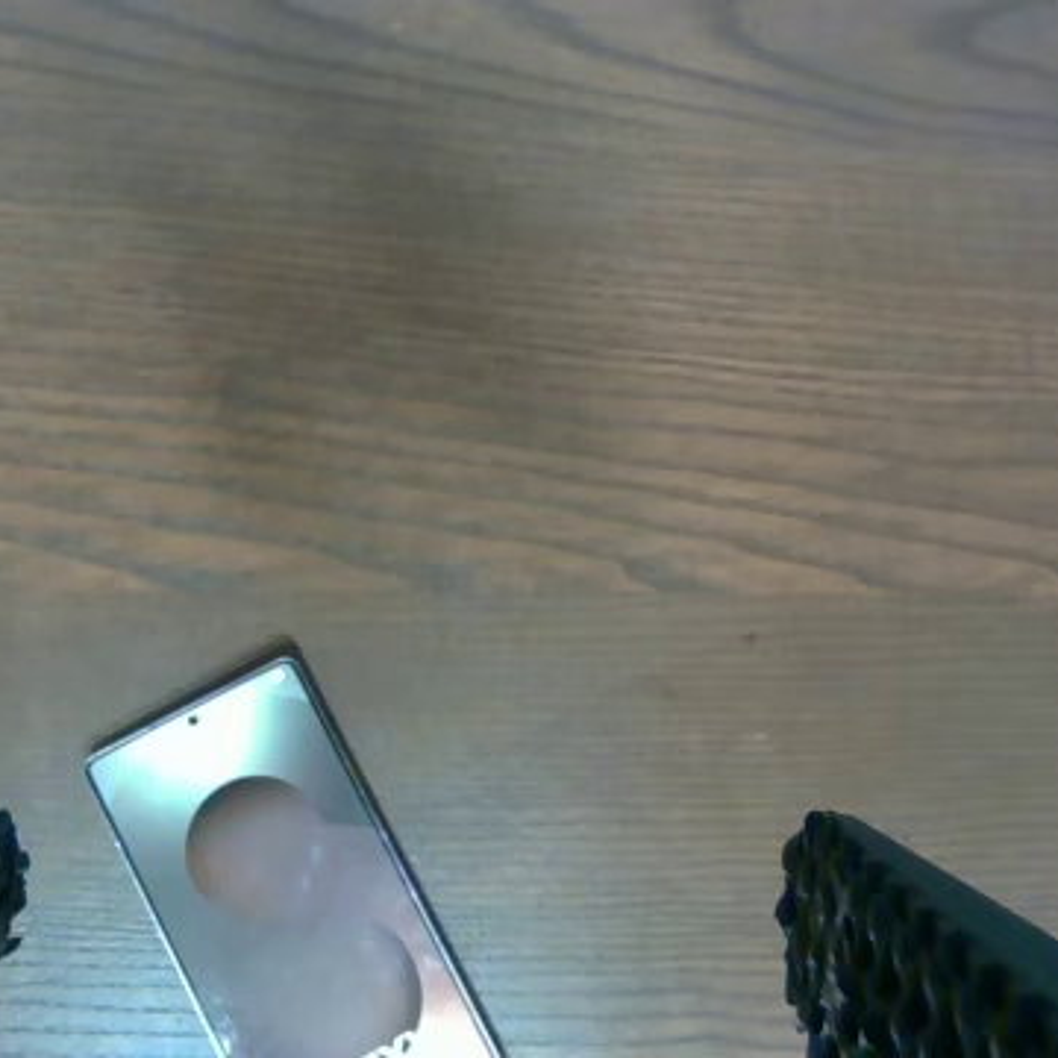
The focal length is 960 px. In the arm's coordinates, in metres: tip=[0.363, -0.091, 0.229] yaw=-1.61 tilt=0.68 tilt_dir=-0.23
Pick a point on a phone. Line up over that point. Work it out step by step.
Phone: pixel (295, 924)
Going straight down, the gripper lands at: (296, 772)
Gap right in the picture ≈ 0.002 m
Gap up in the picture ≈ -0.050 m
Picture right, in the arm's axes = (cos(yaw), sin(yaw)) = (cos(-1.61), sin(-1.61)) = (-0.039, -0.999)
Picture up, in the arm's axes = (-sin(yaw), cos(yaw)) = (0.999, -0.039)
Move = gap right × picture right + gap up × picture up = 0.002 × (-0.039, -0.999) + (-0.050) × (0.999, -0.039) = (-0.050, 0.000) m
Goal = tip + move = (0.363, -0.091) + (-0.050, 0.000) = (0.313, -0.091) m
Length of the move = √((-0.050)² + 0.000²) = 0.050 m
Lined up to begin with (within 0.02 m)? 0.050 ≥ 0.02, so no
